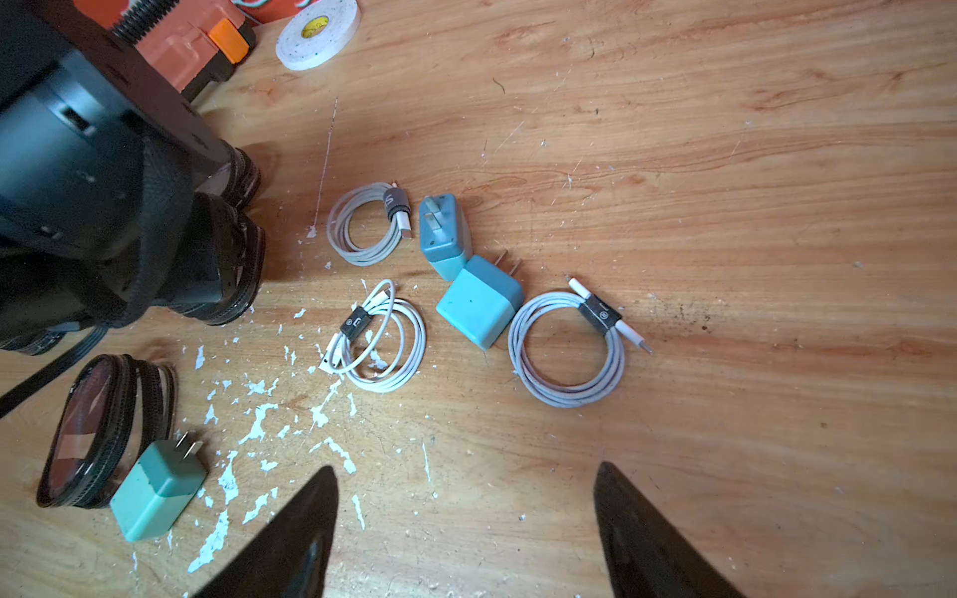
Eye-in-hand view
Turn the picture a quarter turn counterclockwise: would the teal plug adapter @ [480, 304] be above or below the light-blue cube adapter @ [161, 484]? above
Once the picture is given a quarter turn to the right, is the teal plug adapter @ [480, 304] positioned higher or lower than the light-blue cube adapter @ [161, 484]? lower
